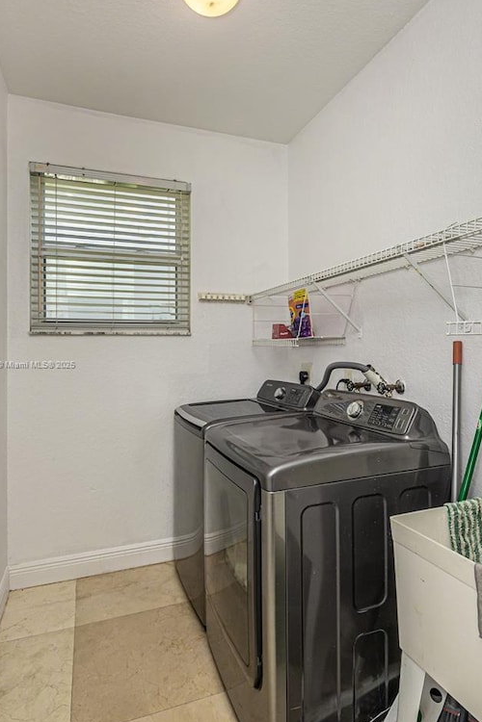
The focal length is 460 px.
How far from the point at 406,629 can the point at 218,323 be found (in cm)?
200

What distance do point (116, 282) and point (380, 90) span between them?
1660 millimetres

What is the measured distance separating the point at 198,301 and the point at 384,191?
1.25 meters

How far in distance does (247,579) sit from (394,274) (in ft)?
4.41

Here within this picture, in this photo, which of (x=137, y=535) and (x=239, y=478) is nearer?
(x=239, y=478)

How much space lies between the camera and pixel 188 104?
248 centimetres

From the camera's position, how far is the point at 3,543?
92.5 inches

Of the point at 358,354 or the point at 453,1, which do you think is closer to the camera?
the point at 453,1

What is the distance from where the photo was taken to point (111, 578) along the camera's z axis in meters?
2.56

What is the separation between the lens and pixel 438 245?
53.9 inches

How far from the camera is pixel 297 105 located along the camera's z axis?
2473 mm

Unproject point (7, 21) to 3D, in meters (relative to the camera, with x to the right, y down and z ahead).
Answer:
(-0.95, -1.38, 1.90)

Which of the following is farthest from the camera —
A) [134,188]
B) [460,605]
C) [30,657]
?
[134,188]

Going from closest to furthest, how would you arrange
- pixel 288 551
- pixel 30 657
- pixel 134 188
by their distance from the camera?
pixel 288 551
pixel 30 657
pixel 134 188

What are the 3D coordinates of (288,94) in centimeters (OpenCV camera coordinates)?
(25, -138, 237)

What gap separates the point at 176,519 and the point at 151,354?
951 mm

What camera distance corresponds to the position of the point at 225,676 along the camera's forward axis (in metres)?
1.67

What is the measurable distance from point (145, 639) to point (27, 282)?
1.85 m

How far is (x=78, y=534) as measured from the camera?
2.57 meters

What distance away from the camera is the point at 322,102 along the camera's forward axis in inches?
96.3

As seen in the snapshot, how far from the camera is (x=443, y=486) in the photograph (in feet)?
5.05

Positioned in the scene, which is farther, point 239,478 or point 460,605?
point 239,478

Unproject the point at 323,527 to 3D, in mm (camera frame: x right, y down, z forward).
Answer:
(248, 498, 1349)
